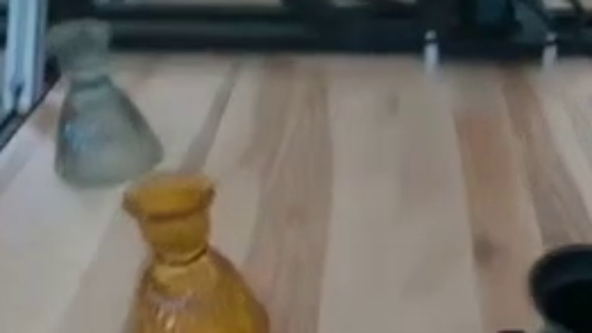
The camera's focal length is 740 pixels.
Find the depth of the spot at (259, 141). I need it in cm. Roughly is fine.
55 cm
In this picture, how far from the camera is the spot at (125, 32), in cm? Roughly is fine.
70 cm
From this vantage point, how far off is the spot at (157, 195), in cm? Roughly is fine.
34 cm
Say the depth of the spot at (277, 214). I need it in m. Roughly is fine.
0.47 m
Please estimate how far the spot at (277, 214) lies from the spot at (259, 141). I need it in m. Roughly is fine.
0.09 m
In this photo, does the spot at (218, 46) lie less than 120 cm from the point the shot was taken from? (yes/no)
Yes
